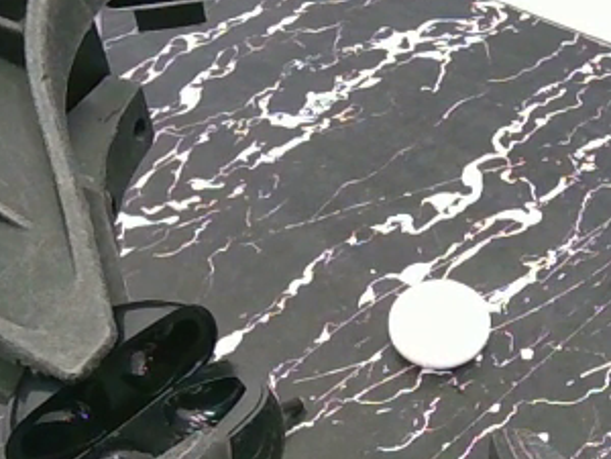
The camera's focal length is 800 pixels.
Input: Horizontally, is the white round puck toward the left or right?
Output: Right.
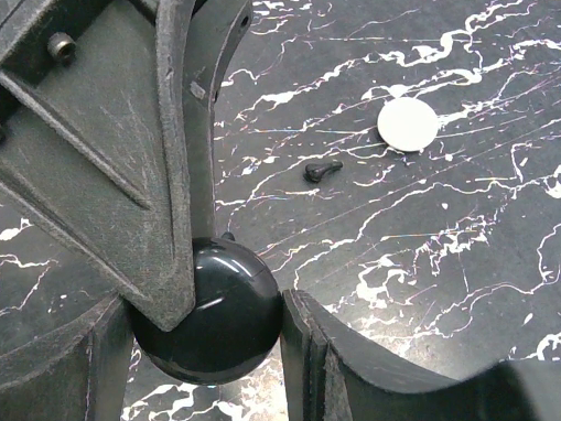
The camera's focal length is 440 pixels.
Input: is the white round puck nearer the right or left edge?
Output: Right.
